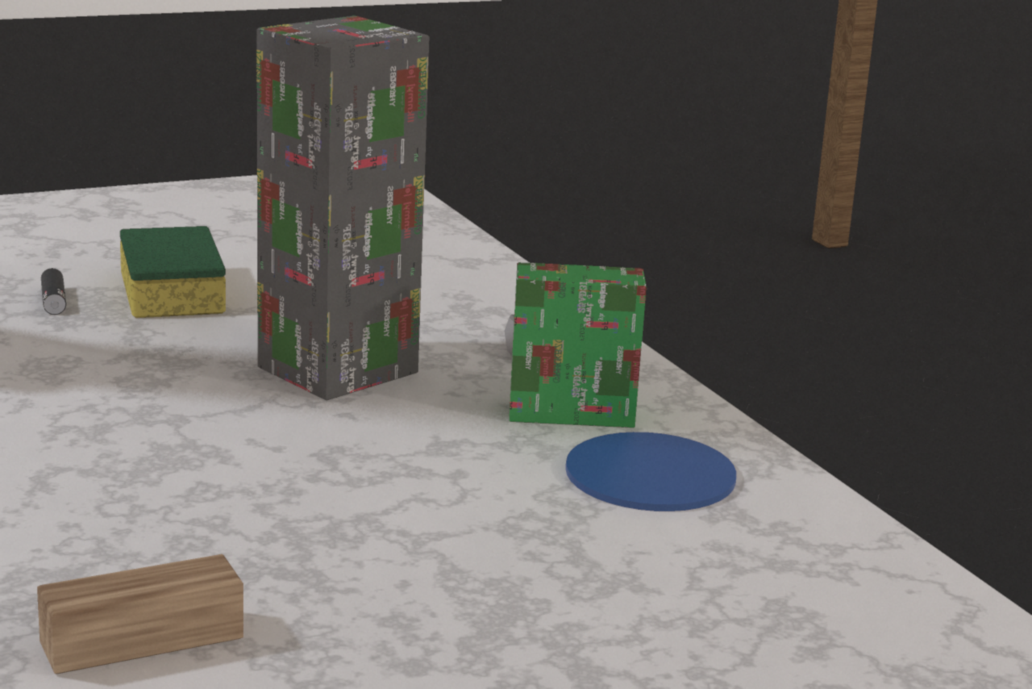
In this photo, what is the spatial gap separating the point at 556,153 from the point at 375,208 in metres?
3.07

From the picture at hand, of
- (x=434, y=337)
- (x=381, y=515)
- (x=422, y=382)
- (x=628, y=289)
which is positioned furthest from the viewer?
(x=434, y=337)

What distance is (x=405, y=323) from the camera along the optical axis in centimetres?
105.7

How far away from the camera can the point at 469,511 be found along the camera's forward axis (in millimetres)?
910

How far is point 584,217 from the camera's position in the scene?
3.61m

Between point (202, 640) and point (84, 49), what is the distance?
425.2cm

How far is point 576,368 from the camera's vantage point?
1004 millimetres

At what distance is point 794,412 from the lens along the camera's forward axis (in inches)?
107.52

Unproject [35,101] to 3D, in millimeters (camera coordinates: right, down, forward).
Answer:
(-1128, -571, 4265)

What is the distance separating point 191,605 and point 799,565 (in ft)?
0.96

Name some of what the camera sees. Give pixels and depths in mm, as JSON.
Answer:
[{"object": "battery", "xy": [53, 291], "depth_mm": 1135}, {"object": "coaster", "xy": [651, 471], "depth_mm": 955}]

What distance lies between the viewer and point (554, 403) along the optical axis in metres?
1.01

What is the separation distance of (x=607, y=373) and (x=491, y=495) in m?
0.12

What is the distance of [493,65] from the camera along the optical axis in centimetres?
486.8

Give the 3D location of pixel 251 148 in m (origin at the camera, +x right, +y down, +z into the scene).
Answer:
(-0.580, -0.430, 3.974)

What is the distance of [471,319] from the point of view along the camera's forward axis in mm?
1168

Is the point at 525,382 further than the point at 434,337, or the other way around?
the point at 434,337

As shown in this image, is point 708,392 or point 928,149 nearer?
point 708,392
